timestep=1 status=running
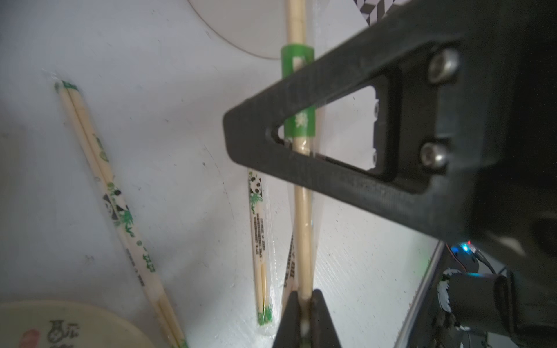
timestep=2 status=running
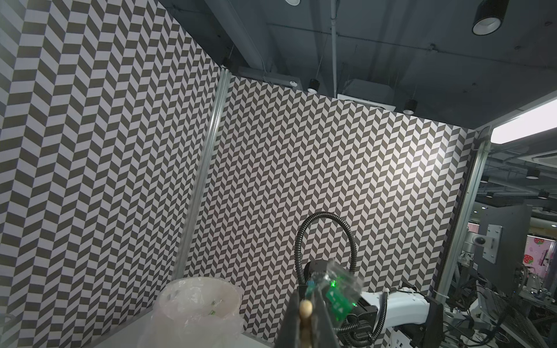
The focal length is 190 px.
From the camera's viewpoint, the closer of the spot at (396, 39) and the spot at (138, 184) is the spot at (138, 184).
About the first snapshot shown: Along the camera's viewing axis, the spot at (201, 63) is 20cm out.
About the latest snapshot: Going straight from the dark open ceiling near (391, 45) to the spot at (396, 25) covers 23cm.
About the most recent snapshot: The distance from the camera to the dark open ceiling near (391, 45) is 227cm.
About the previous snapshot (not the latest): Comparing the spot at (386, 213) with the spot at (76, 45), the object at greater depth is the spot at (76, 45).
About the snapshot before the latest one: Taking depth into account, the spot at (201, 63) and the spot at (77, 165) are 13cm apart.
